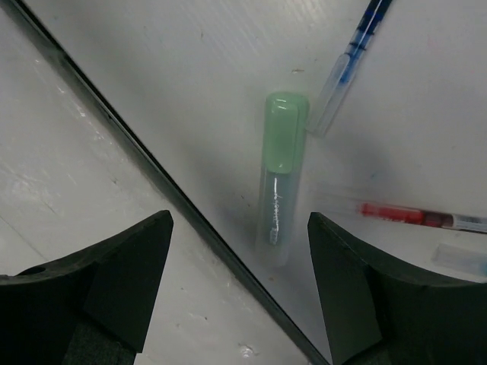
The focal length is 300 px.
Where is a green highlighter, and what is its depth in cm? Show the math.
Pixel: (279, 176)
Edge pixels: (261, 177), (299, 181)
Apparent size = sqrt((299 - 261)^2 + (181 - 177)^2) = 38 px
Physical size ≈ 2.5 cm
Distance from the camera = focal length * physical size / apparent size = 300 * 2.5 / 38 = 19.7 cm
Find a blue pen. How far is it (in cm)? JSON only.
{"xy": [349, 61], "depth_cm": 16.2}
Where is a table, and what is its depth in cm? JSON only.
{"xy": [190, 68], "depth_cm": 17.9}
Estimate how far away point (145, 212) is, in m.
0.220
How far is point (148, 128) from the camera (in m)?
0.199
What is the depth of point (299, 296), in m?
0.232
